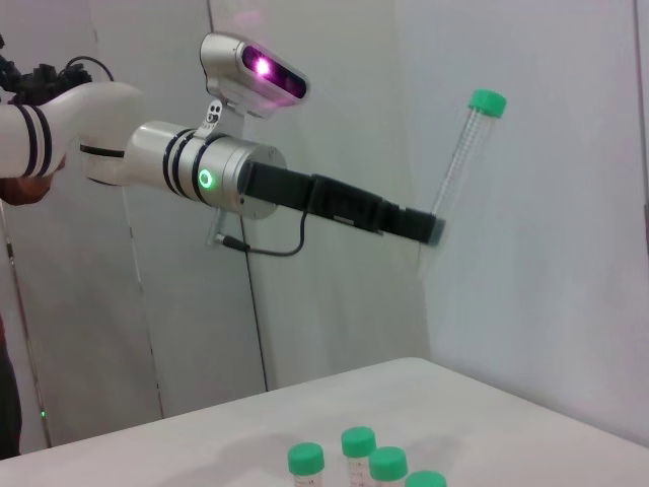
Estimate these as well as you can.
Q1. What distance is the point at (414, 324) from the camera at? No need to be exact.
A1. approximately 1.2 meters

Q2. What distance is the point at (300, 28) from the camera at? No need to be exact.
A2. approximately 1.4 meters

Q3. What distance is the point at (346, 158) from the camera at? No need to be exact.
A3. approximately 1.3 meters

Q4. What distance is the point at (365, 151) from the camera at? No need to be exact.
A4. approximately 1.2 meters

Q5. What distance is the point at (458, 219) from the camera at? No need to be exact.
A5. approximately 0.8 meters

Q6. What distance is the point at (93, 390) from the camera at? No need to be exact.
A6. approximately 1.8 meters

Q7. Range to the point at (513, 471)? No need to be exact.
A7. approximately 0.6 meters

